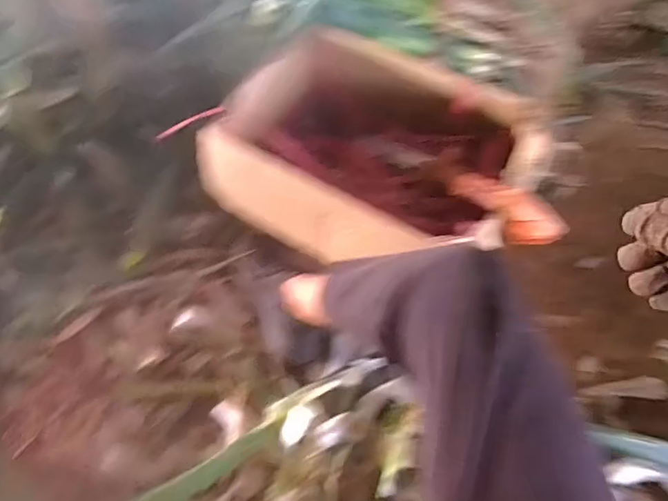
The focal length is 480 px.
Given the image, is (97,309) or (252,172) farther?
(97,309)

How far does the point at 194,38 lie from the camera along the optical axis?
0.95 m

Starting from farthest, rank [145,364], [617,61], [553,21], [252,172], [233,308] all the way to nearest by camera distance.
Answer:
[617,61] → [553,21] → [233,308] → [145,364] → [252,172]

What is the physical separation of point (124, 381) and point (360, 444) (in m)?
0.39

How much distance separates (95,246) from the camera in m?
0.87

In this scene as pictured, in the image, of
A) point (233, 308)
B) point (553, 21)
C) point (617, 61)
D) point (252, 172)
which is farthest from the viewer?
point (617, 61)

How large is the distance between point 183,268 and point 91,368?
0.22 metres

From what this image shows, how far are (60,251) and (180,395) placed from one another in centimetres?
35.0

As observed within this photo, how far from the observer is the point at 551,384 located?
38.5 cm

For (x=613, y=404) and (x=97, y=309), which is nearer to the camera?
(x=613, y=404)

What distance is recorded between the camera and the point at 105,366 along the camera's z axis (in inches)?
31.40

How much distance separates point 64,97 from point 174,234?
1.237ft

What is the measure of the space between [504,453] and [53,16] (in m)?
1.12

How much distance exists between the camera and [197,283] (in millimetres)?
848

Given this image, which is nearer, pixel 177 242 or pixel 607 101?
pixel 177 242

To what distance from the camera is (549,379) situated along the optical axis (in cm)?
38.5

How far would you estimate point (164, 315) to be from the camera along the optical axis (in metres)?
0.84

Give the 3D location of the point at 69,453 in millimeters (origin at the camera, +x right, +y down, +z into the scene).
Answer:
(-393, 302, 720)

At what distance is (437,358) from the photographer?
40.6 centimetres

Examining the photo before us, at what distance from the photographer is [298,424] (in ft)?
2.21

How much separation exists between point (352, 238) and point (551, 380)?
0.34 meters

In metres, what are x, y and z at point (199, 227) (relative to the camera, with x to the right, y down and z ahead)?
(-0.264, -0.045, 0.947)

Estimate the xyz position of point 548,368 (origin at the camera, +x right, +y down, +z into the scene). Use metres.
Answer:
(0.171, 0.094, 0.387)
